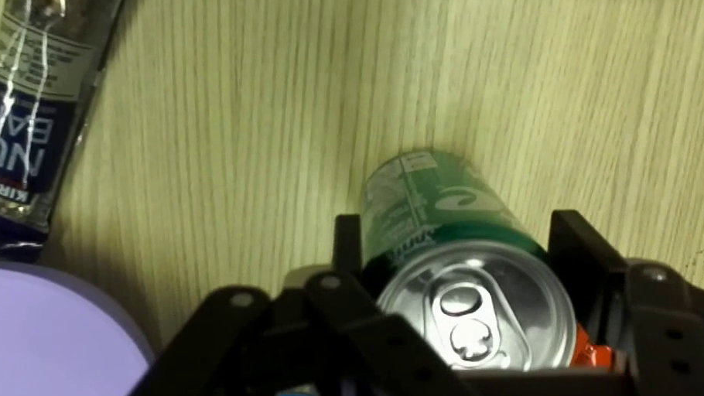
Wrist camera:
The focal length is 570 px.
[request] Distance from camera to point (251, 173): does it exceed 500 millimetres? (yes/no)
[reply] no
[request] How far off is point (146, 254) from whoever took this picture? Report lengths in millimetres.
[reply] about 250 millimetres
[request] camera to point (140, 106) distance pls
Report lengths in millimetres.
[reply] about 230 millimetres
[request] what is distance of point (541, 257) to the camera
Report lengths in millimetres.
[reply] about 144 millimetres
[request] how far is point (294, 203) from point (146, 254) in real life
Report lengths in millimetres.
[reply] about 70 millimetres
